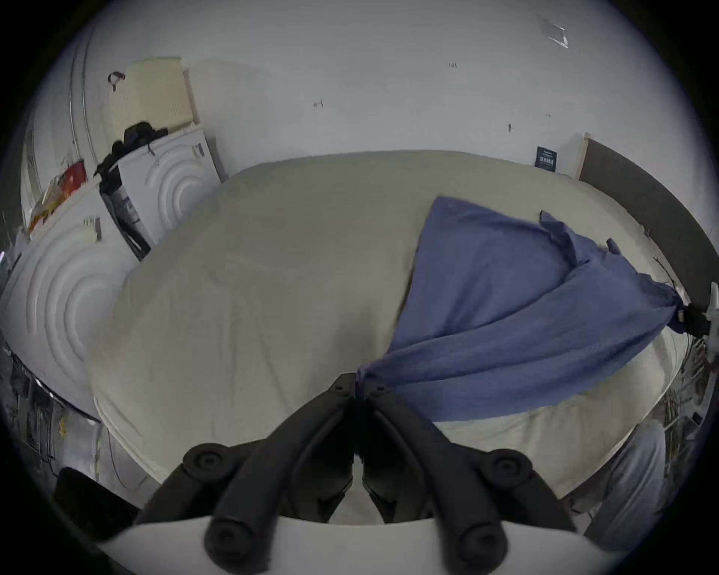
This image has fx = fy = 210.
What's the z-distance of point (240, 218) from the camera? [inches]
Estimated at 17.4 in.
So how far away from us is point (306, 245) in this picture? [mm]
329 mm or so.
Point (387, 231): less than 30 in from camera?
yep
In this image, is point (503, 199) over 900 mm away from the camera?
nope
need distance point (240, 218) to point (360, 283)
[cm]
roughly 37.7 cm
